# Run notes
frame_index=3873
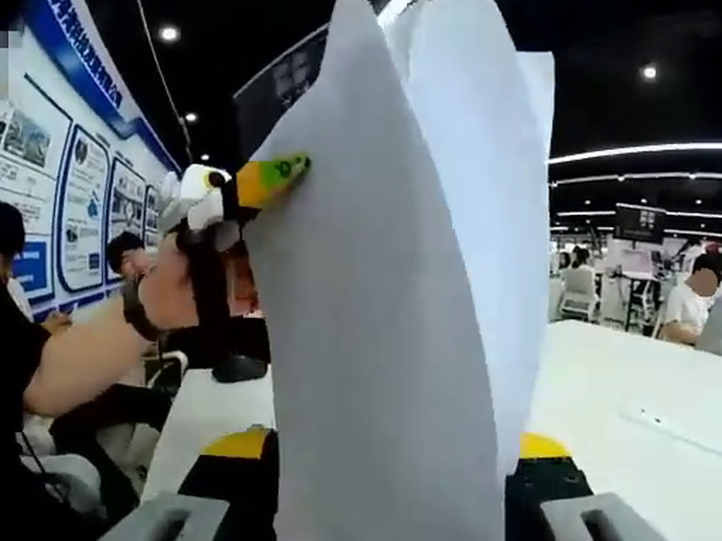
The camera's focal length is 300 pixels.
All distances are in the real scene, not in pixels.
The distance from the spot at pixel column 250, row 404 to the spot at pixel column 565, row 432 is 0.423 m.
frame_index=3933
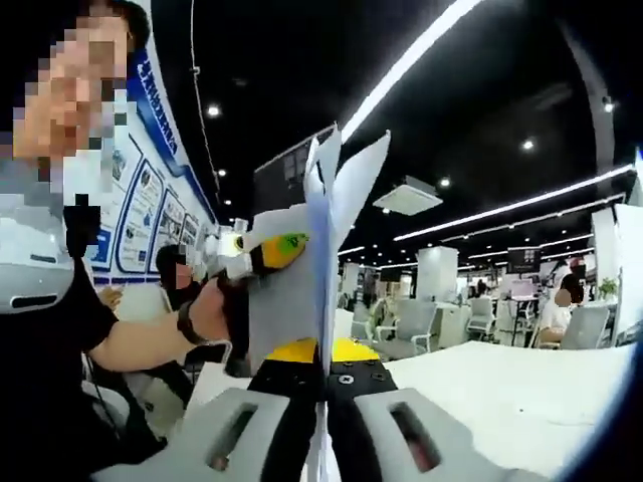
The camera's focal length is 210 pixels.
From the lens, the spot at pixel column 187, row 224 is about 3.214 m away.
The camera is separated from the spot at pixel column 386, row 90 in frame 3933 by 1.397 m.
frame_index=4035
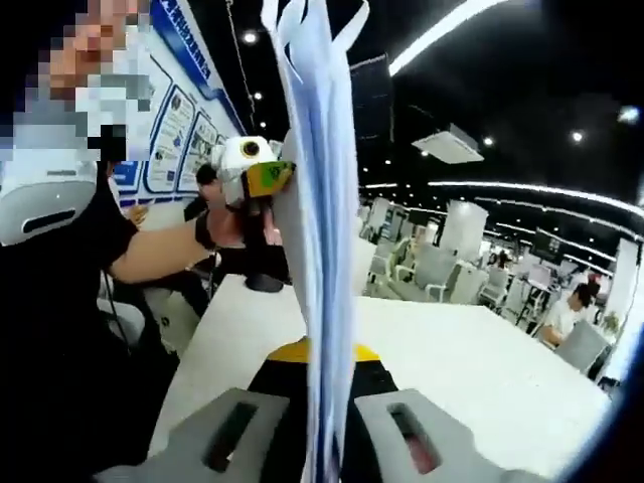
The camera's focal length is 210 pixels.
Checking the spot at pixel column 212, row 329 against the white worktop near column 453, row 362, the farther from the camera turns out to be the white worktop near column 453, row 362.
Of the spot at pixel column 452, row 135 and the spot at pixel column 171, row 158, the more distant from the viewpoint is the spot at pixel column 452, row 135.
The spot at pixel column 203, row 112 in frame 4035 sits 2.059 m from the camera.
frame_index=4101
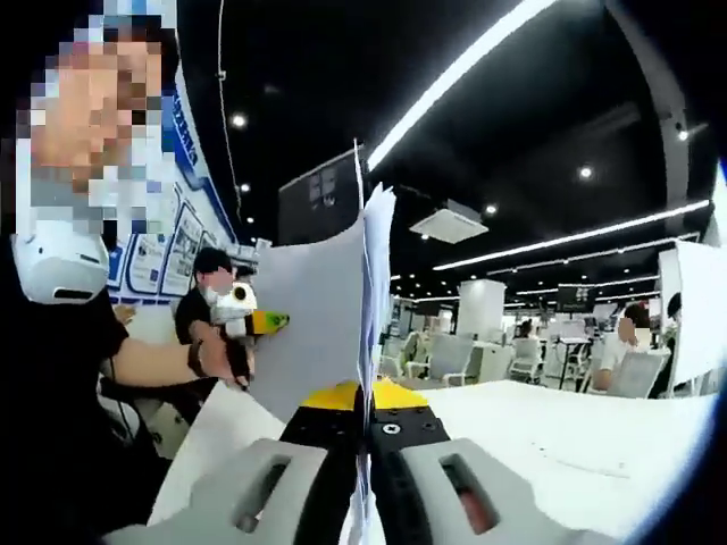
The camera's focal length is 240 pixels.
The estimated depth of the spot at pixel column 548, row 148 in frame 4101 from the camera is 1.756 m.
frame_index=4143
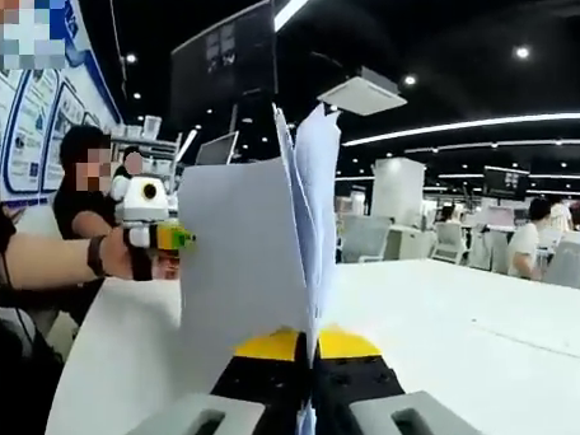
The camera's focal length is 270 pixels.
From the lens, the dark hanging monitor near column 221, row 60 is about 0.825 m away.
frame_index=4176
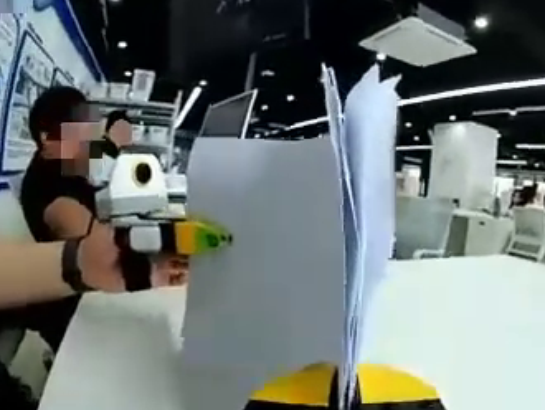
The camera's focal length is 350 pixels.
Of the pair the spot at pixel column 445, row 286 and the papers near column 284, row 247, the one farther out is the spot at pixel column 445, row 286.
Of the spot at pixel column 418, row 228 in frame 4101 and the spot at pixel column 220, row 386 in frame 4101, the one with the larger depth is the spot at pixel column 418, row 228 in frame 4101.
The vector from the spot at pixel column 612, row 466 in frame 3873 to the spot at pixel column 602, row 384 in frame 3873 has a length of 0.250 m.
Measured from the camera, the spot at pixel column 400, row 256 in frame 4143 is 3.554 m away.
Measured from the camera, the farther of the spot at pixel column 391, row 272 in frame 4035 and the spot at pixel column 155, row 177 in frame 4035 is the spot at pixel column 391, row 272 in frame 4035.
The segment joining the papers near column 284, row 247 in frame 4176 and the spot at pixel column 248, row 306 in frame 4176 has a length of 0.063 m.
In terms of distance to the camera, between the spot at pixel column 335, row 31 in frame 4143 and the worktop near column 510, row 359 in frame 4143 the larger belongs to the spot at pixel column 335, row 31 in frame 4143.
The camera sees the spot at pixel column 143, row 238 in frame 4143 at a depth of 0.284 m.
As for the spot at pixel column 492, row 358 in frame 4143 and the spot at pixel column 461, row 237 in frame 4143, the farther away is the spot at pixel column 461, row 237 in frame 4143.
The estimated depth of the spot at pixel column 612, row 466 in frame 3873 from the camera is 0.172 m.
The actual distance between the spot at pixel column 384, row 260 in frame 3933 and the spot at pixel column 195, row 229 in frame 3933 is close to 4.725 m.
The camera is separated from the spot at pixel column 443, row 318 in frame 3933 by 2.979 m.
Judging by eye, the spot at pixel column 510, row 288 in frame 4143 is 0.585 m from the camera.
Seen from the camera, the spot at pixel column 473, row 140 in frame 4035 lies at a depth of 2.343 m.
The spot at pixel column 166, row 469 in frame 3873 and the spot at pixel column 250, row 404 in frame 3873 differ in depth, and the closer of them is the spot at pixel column 166, row 469 in frame 3873.
